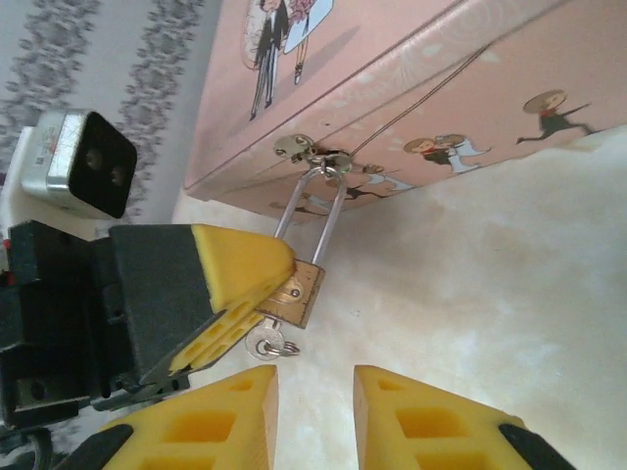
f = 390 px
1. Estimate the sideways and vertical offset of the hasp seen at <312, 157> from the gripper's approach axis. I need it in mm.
Left: 1 mm, up: 31 mm
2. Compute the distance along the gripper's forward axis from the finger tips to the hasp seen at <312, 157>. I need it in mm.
101 mm
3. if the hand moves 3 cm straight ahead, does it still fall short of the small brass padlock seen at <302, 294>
Yes
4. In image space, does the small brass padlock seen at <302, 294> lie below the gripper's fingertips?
No
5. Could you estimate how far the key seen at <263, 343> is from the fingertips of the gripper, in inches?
3.0 in
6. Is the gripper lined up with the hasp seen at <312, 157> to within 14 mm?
No
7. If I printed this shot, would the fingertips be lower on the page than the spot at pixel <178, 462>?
No
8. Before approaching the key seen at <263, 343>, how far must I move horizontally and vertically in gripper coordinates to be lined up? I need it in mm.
Left: 22 mm, down: 40 mm
